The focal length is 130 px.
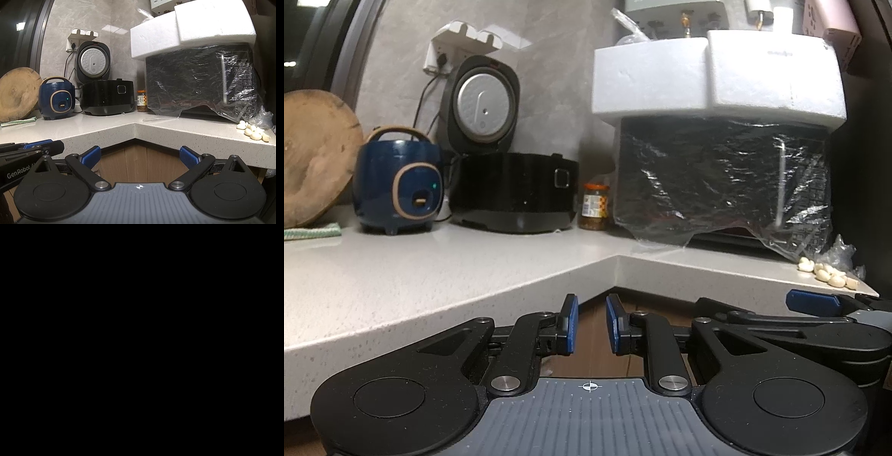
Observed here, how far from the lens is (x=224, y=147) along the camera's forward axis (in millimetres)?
226

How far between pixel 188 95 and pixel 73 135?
1.261 feet

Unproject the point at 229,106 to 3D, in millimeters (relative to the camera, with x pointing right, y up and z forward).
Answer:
(277, 30, 329)

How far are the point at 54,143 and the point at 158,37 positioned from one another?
503mm

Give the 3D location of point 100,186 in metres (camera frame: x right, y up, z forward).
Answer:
(-0.019, -0.033, 0.053)

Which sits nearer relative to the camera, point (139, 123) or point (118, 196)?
point (118, 196)

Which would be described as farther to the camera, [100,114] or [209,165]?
[100,114]

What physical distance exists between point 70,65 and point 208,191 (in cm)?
94.3

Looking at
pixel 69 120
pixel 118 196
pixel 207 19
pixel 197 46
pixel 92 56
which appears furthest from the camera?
pixel 92 56

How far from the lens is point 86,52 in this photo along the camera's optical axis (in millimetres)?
721

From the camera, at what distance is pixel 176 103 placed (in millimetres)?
475

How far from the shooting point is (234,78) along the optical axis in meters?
0.301

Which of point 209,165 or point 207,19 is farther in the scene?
point 207,19

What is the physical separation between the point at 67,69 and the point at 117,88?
0.454 m

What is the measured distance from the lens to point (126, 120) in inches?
19.18

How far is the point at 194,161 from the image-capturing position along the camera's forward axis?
0.311 ft

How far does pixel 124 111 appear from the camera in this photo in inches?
25.56

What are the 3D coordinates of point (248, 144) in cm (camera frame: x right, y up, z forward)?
(22.3, -5.8, 18.8)

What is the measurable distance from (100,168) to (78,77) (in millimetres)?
604

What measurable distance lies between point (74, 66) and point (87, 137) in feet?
2.255

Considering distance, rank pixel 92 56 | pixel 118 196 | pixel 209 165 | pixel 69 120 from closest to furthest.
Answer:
1. pixel 118 196
2. pixel 209 165
3. pixel 69 120
4. pixel 92 56

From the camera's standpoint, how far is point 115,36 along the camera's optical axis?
2.881 feet

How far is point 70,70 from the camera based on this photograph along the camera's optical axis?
0.748 meters
